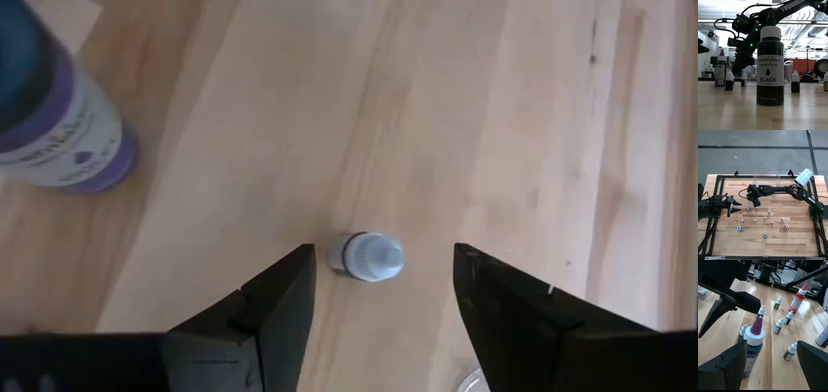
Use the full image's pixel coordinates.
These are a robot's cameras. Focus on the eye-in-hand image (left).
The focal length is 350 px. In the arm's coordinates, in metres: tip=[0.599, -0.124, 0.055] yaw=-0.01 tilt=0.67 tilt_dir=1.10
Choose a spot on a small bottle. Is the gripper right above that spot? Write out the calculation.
Small bottle: at (367, 256)
Where the gripper would land: (376, 258)
Error right in the picture ≈ -0.003 m
Error up in the picture ≈ 0.001 m
Picture right, in the arm's axes = (cos(yaw), sin(yaw)) = (cos(-0.01), sin(-0.01)) = (1.000, -0.010)
Picture up, in the arm's axes = (-sin(yaw), cos(yaw)) = (0.010, 1.000)
Move = error right × picture right + error up × picture up = -0.003 × (1.000, -0.010) + 0.001 × (0.010, 1.000) = (-0.003, 0.001) m
Target = tip + move = (0.599, -0.124) + (-0.003, 0.001) = (0.596, -0.123) m
Distance to move = √((-0.003)² + 0.001²) = 0.003 m
Lined up (within 0.02 m)? 0.003 < 0.02, so yes
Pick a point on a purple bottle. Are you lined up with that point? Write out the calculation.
Purple bottle: at (54, 120)
Where the gripper would land: (376, 258)
Error right in the picture ≈ -0.085 m
Error up in the picture ≈ 0.027 m
Picture right, in the arm's axes = (cos(yaw), sin(yaw)) = (cos(-0.01), sin(-0.01)) = (1.000, -0.010)
Picture up, in the arm's axes = (-sin(yaw), cos(yaw)) = (0.010, 1.000)
Move = error right × picture right + error up × picture up = -0.085 × (1.000, -0.010) + 0.027 × (0.010, 1.000) = (-0.085, 0.028) m
Target = tip + move = (0.599, -0.124) + (-0.085, 0.028) = (0.514, -0.096) m
Distance to move = √((-0.085)² + 0.028²) = 0.089 m
Lined up (within 0.02 m)? 0.089 ≥ 0.02, so no
